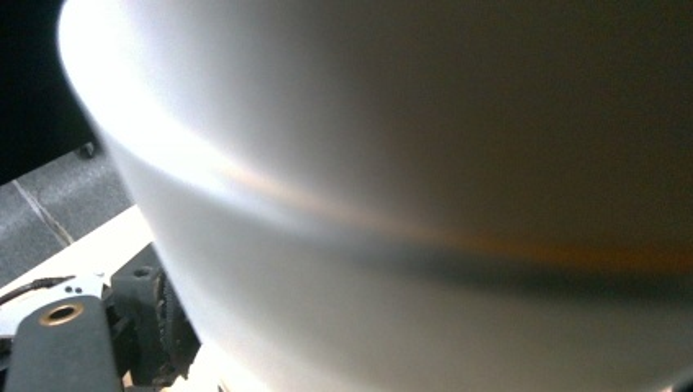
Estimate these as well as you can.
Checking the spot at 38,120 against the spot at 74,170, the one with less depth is the spot at 38,120.
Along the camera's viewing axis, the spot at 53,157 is 1.37 metres out.
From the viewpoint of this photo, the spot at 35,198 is 1.40 metres away.
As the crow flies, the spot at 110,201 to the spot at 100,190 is 0.09 metres.
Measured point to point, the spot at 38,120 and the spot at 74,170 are 0.29 metres apart.
